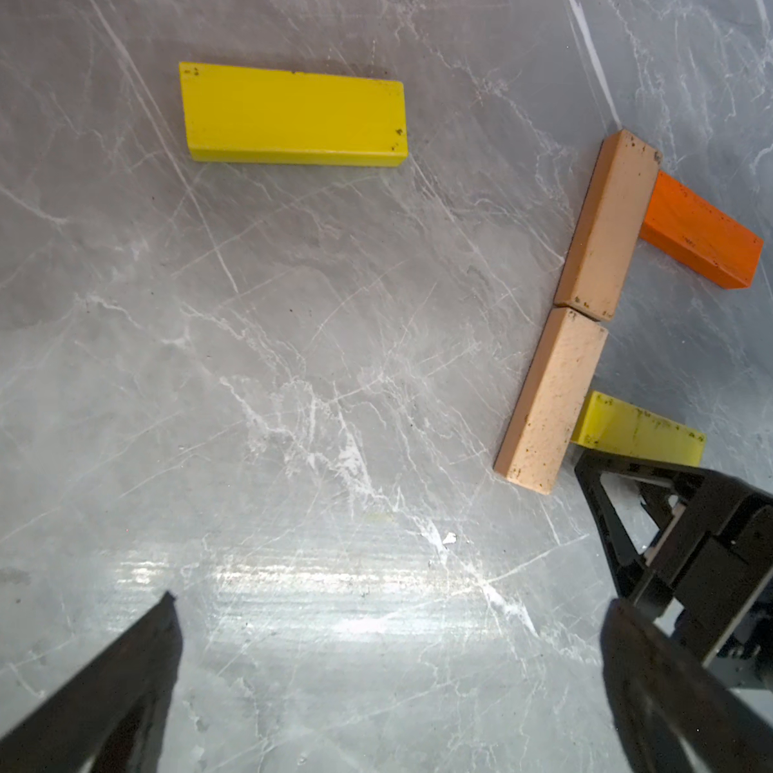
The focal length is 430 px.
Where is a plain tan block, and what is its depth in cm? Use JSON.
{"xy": [573, 336], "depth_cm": 22.4}
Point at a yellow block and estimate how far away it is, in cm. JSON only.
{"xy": [260, 116], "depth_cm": 17.2}
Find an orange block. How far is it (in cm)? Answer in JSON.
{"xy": [689, 229], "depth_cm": 24.0}
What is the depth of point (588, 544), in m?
0.26
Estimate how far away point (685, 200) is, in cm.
23.7
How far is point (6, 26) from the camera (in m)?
0.16
